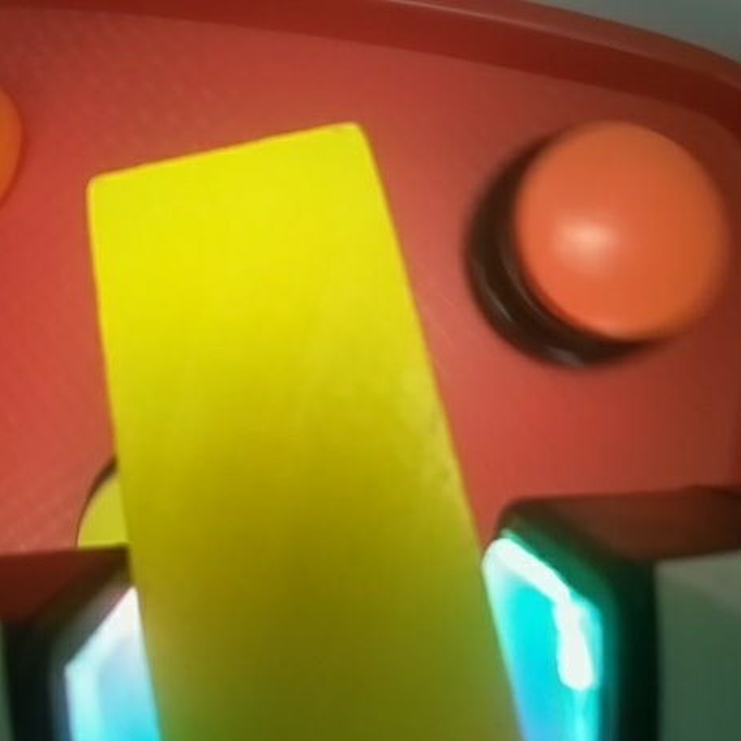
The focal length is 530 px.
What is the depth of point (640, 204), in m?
0.160
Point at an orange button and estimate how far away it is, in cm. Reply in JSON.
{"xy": [618, 212], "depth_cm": 16.0}
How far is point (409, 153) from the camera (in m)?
0.197
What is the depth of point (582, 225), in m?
0.161
